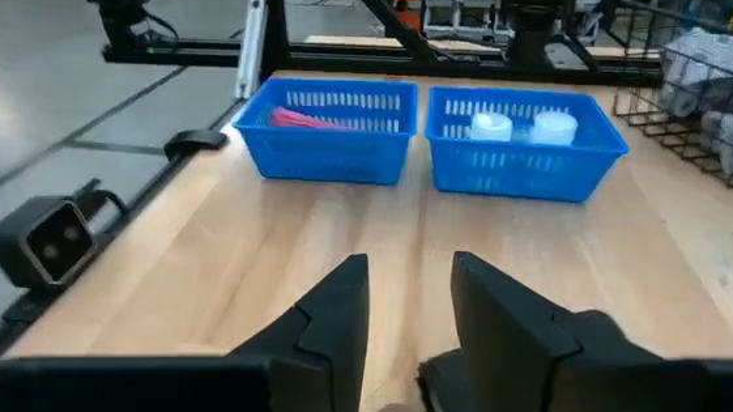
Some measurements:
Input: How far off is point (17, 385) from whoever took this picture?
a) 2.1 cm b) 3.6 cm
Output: b)
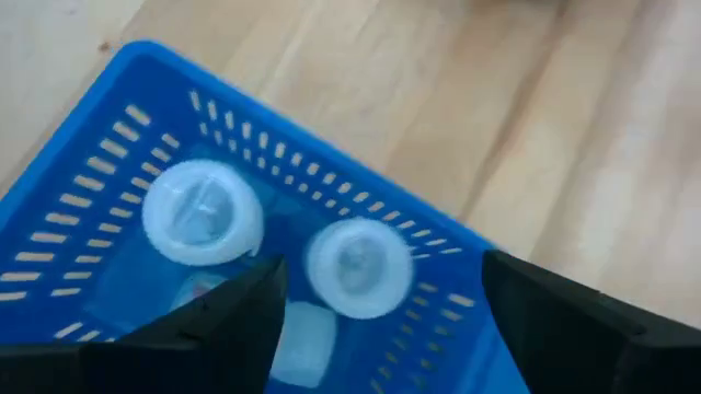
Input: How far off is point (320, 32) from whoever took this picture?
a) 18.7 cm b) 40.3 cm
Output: a)
